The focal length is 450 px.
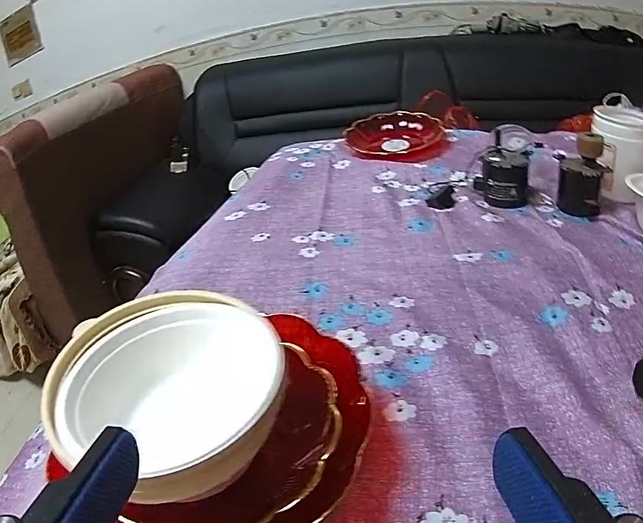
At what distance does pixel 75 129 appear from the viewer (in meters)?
1.22

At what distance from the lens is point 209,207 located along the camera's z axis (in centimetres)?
148.4

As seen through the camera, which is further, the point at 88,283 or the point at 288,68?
the point at 288,68

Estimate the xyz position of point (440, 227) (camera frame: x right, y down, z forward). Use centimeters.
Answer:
(12.8, -3.8, 47.4)

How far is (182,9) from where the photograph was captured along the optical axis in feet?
5.42

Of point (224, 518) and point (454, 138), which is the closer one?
point (224, 518)

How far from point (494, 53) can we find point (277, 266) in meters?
1.33

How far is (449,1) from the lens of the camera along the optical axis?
1.46 metres

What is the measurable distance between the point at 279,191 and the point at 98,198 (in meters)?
1.00

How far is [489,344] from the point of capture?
0.32m

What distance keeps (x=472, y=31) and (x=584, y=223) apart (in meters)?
1.34

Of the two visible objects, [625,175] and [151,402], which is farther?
[625,175]

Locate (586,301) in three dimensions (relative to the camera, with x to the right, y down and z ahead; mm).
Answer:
(220, 29, 327)

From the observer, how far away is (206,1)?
5.328ft

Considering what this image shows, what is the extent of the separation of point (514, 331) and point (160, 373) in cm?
25.9

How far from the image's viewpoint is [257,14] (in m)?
1.63

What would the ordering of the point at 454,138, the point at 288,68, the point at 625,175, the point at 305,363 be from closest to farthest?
the point at 305,363 < the point at 625,175 < the point at 454,138 < the point at 288,68

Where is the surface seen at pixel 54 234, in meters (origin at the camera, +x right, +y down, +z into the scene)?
(-0.800, -0.098, 1.184)

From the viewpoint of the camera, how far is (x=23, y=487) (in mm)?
244

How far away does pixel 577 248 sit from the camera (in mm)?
394

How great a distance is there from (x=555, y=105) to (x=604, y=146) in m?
1.07

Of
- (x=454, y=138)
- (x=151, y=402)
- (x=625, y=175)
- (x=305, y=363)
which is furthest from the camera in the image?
(x=454, y=138)

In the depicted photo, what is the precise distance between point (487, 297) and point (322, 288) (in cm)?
14.7
